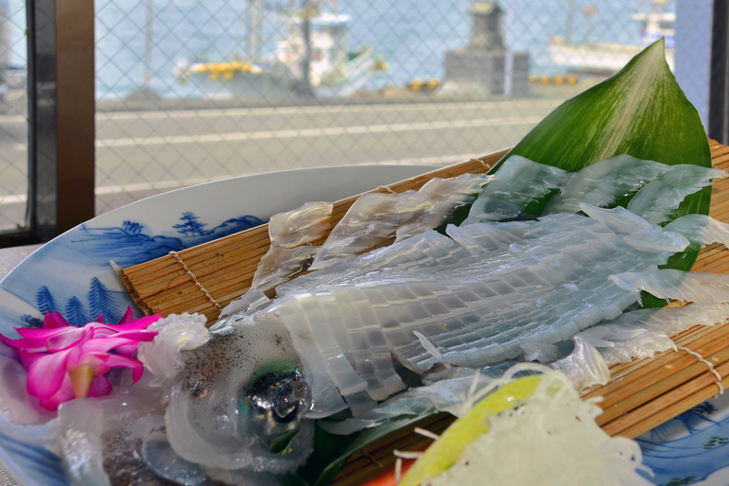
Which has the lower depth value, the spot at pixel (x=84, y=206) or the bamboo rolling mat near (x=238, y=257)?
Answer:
The bamboo rolling mat near (x=238, y=257)
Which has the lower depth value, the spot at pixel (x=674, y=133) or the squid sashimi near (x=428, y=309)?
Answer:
The squid sashimi near (x=428, y=309)
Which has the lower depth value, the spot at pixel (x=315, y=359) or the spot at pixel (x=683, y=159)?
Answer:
The spot at pixel (x=315, y=359)
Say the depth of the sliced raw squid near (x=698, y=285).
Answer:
13.9 inches
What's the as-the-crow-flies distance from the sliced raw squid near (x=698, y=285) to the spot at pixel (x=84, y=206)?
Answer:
16.8 inches
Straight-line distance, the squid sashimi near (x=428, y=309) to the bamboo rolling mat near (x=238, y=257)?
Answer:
4.8 inches
